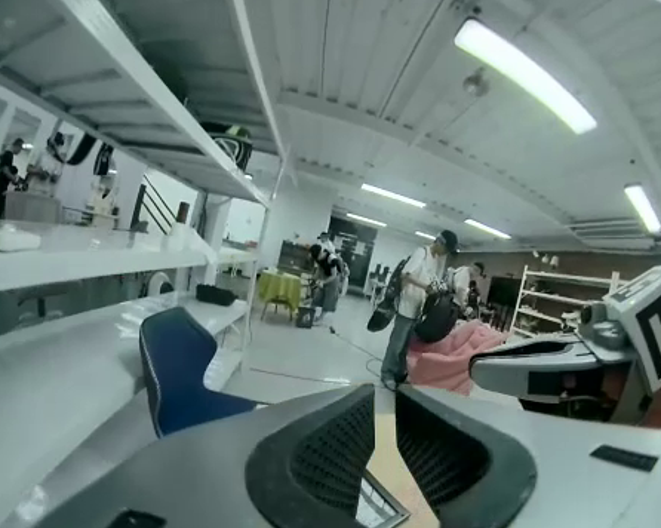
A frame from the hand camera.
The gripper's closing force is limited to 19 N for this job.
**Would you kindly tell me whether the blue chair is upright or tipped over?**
The blue chair is upright.

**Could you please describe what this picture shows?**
It shows a wide-angle view of a large indoor workspace with white shelving and tables, a blue chair, a few people standing around, a pink covering and dark gripper jaws in the foreground.

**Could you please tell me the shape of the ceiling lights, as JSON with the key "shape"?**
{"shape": "long and narrow"}

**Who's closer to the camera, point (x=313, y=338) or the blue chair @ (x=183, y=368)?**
the blue chair @ (x=183, y=368)

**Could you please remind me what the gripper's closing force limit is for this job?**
The closing force limit is 19 N.

